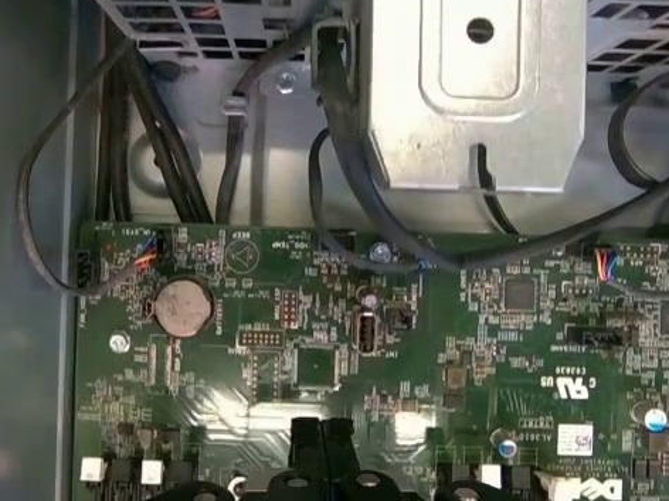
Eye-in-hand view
How far is pixel (559, 71) from me, looking through this camera (m)? Return JSON.
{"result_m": 0.127}

Report the depth value at pixel (543, 16). Use m. Return JSON.
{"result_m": 0.126}

Compute the depth of the green circuit board near (308, 331) in camera coordinates. Use m. Return JSON.
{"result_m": 0.207}

Which is nearer to us in this shot, pixel (495, 346) or pixel (124, 43)? Return JSON.
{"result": "pixel (124, 43)"}

distance from camera to pixel (288, 163) (m)? Return JSON.
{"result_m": 0.218}

Let me check the distance from pixel (438, 418) to pixel (559, 71). Use m. Return JSON.
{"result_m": 0.133}

Distance of pixel (438, 418) from camera < 0.15 m? Return JSON.
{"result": false}

